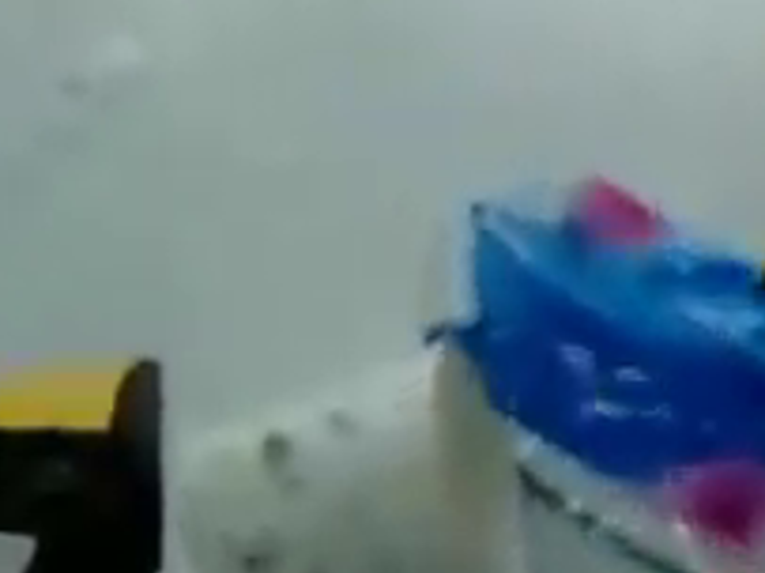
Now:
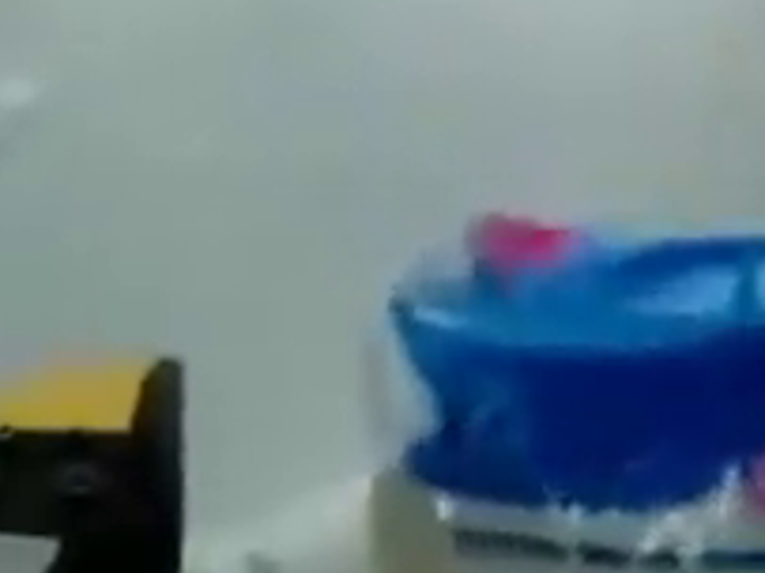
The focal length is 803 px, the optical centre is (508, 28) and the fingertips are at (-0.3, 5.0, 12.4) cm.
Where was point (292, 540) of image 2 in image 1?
[369, 397]
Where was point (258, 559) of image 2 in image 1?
[338, 415]
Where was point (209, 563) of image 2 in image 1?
[289, 423]
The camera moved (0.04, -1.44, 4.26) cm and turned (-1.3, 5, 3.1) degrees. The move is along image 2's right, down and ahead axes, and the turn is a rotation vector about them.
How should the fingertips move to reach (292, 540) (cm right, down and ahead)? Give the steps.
Match in image 1: (369, 397)
Lens distortion: too large to triangulate
Depth ≈ 13.2 cm
Right of the camera ≈ -4.3 cm
Down from the camera ≈ 10.2 cm
From the fingertips = (right, down, depth) - fingertips = (-4.3, 10.2, 13.2) - (-0.3, 5.0, 12.4) = (-4.0, 5.2, 0.8) cm
Between the fingers? no
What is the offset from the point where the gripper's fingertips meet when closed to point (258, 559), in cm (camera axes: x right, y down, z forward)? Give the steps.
Match in image 1: (338, 415)
Lens distortion: too large to triangulate
Depth ≈ 13.0 cm
Right of the camera ≈ -5.1 cm
Down from the camera ≈ 10.7 cm
From the fingertips = (right, down, depth) - fingertips = (-5.1, 10.7, 13.0) - (-0.3, 5.0, 12.4) = (-4.8, 5.7, 0.6) cm
Between the fingers? no
